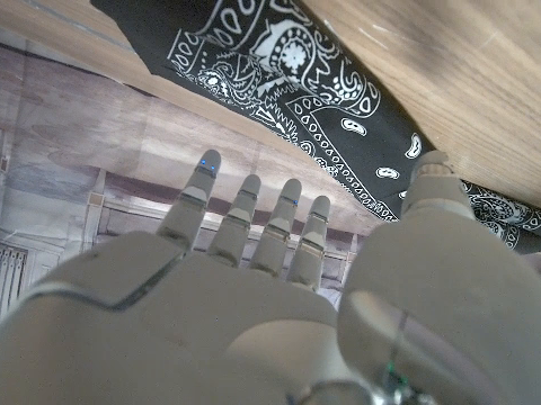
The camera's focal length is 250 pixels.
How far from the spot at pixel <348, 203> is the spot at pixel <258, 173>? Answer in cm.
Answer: 25.4 cm
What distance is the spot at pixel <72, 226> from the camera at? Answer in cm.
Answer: 52.8 cm
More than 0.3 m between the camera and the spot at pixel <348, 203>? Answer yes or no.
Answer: yes
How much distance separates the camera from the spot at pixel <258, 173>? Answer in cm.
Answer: 60.0 cm
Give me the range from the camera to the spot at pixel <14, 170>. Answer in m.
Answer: 0.514 m
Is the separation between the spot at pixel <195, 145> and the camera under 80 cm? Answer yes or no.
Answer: yes
